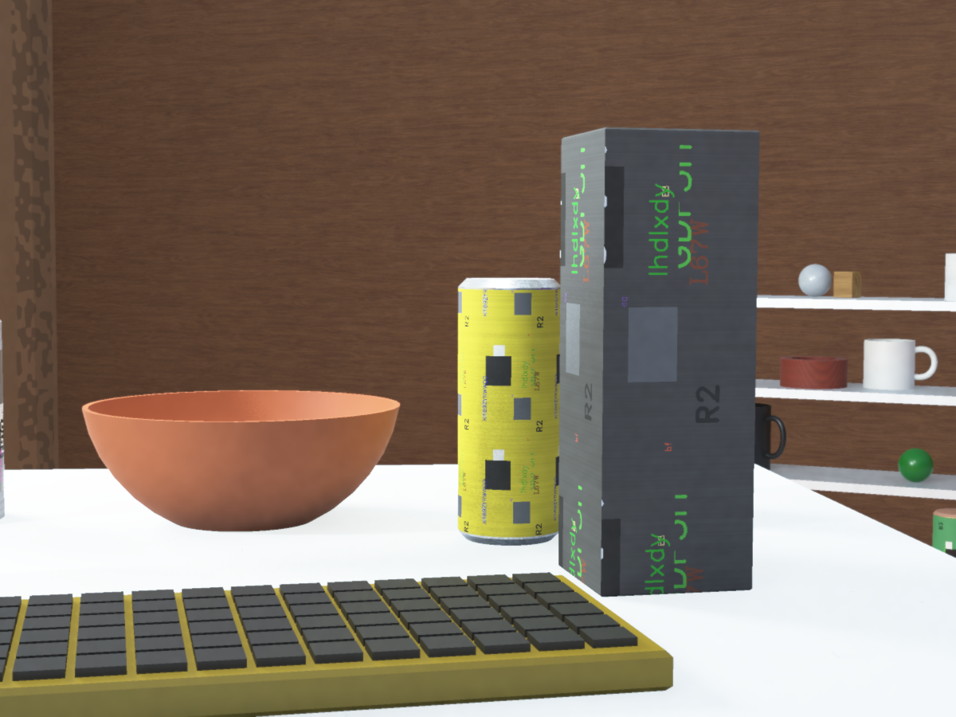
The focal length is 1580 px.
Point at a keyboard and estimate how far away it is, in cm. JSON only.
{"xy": [318, 648], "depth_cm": 52.4}
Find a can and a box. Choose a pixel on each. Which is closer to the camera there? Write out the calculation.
Can: at (508, 410), depth ≈ 78.5 cm
Box: at (658, 359), depth ≈ 67.6 cm
Compare the depths: 67.6 < 78.5
Closer to the camera: box
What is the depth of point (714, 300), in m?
0.679
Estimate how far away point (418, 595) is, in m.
0.604
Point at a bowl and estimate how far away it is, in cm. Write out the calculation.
Location: (241, 455)
Opposite edges: (102, 461), (378, 461)
Span in the image = 378 - 102 = 276 px
True span ≈ 14.4 cm
Depth = focal length × true span / span in the image = 1580 × 14.4 / 276 = 82.4 cm
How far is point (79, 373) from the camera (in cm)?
529.6
